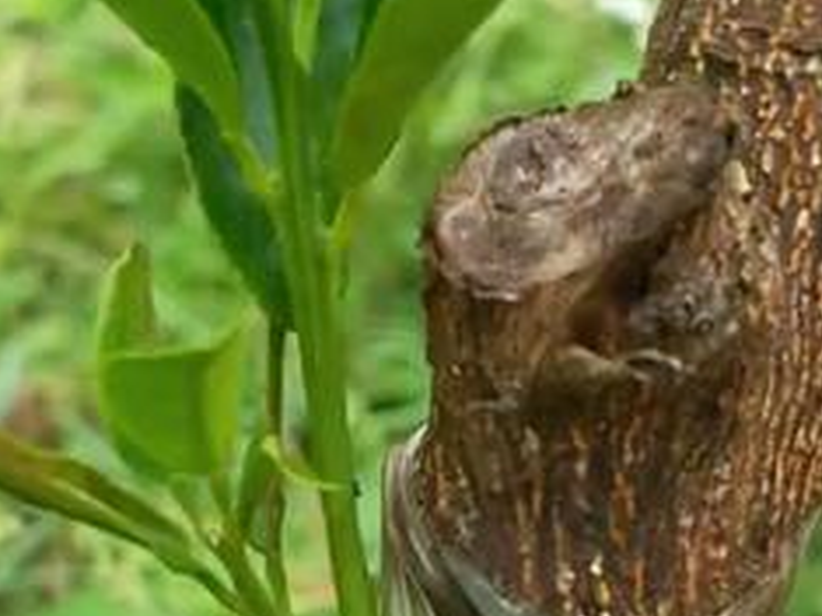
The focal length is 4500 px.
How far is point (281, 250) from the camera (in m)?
0.24
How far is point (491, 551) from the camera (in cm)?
25.0
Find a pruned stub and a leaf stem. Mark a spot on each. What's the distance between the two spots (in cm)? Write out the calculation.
Pruned stub: at (585, 341), depth: about 24.1 cm
Leaf stem: at (313, 295), depth: about 24.1 cm
Gap in the image plane: about 1.5 cm
Depth gap = 24.1 - 24.1 = 0.0 cm
Distance = sqrt(gap in the image plane^2 + depth gap^2) = sqrt(1.5^2 + 0.0^2) = 1.5 cm
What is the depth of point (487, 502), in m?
0.25
